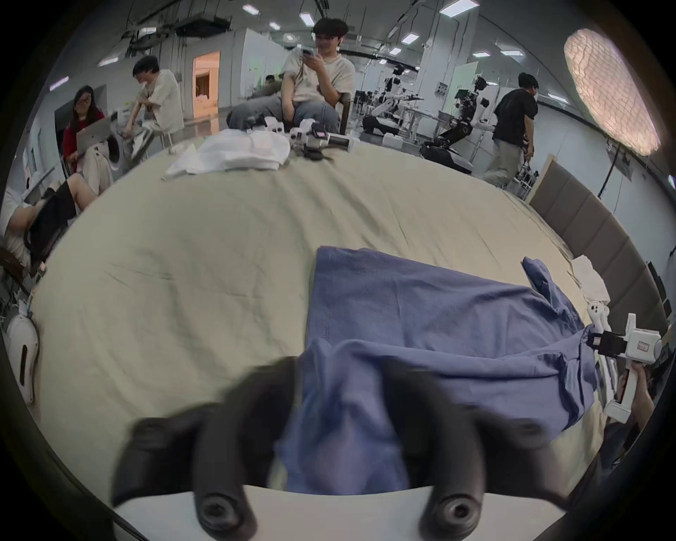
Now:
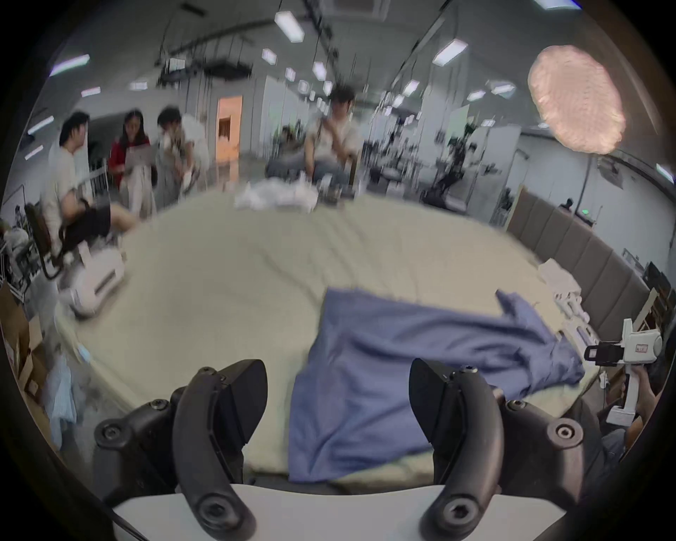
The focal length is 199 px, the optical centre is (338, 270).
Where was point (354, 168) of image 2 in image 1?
[346, 115]
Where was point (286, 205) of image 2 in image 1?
[239, 160]
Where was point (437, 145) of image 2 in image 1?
[438, 97]
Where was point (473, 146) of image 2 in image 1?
[485, 102]
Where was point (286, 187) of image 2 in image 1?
[243, 137]
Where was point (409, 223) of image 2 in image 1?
[431, 188]
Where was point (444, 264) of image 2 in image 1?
[496, 271]
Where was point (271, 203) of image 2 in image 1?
[218, 161]
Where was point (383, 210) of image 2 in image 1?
[391, 165]
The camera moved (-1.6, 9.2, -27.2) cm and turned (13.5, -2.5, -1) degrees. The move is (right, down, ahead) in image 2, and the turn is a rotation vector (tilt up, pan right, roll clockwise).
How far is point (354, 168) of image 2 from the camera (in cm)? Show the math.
Same point in image 1: (346, 115)
Lens distortion: too large to triangulate
Depth by eye ≈ 142.0 cm
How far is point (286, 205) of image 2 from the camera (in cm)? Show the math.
Same point in image 1: (239, 160)
Lens distortion: too large to triangulate
Depth by eye ≈ 70.7 cm
